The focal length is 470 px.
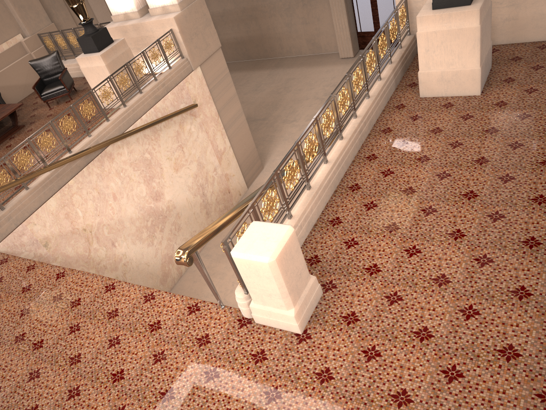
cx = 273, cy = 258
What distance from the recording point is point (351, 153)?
17.1 ft

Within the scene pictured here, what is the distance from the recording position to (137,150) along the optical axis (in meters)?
8.00

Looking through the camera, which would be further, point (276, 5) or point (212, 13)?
point (212, 13)

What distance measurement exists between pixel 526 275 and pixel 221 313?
248 centimetres

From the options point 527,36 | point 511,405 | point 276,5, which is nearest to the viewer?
point 511,405

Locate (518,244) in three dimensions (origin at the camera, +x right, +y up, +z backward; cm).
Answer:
(197, 12, -378)

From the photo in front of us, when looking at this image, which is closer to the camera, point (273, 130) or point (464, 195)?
point (464, 195)

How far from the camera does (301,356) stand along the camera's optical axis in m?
3.60

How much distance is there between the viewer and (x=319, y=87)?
1376cm

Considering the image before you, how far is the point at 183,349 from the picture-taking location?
3990 mm

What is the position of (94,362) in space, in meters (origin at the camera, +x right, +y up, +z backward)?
(-1.59, -0.92, -4.18)

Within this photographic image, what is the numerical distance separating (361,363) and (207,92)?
24.3 feet

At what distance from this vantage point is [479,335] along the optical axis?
10.8 feet

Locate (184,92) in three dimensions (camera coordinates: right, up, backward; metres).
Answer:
(-1.65, 3.10, -8.77)

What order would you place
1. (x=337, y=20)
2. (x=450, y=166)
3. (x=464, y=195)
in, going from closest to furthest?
(x=464, y=195), (x=450, y=166), (x=337, y=20)

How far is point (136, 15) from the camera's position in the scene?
8.95m

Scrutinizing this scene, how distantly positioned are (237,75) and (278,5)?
8.50 ft

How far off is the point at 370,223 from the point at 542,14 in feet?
12.5

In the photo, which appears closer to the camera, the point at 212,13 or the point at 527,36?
the point at 527,36

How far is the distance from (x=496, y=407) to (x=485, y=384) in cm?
16

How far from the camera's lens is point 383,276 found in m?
3.93

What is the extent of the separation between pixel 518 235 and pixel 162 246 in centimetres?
646

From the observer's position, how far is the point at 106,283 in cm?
495
